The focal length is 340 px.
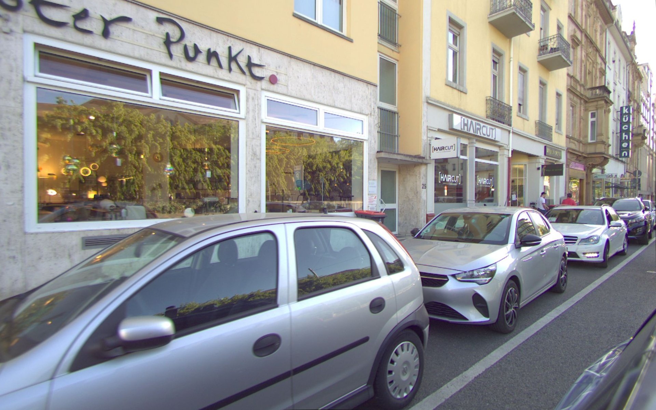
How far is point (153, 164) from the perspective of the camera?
10615 mm

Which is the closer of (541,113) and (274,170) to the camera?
(274,170)

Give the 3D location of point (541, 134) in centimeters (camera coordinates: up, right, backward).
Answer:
(331, 1128, -1755)

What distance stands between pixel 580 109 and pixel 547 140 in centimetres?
741

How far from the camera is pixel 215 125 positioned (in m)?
10.3

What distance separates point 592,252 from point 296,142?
7.77 meters

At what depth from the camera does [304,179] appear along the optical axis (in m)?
11.2

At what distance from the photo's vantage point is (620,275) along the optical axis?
679 cm

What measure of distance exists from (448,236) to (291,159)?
7827mm

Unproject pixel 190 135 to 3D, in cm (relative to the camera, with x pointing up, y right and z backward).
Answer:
(278, -589, -1496)

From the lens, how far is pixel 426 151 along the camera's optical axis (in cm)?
1083

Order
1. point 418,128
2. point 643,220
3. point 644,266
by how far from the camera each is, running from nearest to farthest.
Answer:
1. point 644,266
2. point 418,128
3. point 643,220

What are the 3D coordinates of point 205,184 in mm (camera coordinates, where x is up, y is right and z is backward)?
(550, -4088, -11755)

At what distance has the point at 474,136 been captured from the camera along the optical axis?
13113 mm

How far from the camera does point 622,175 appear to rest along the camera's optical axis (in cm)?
3383

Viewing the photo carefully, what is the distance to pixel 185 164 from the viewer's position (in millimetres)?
16362

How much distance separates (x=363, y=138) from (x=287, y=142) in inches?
89.6

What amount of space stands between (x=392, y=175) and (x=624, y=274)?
644 centimetres

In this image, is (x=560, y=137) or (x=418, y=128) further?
(x=560, y=137)

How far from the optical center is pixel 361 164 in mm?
9177

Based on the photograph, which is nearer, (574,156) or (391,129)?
(391,129)

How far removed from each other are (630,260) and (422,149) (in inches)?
232

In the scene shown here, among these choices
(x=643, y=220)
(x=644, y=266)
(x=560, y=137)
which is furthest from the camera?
(x=560, y=137)
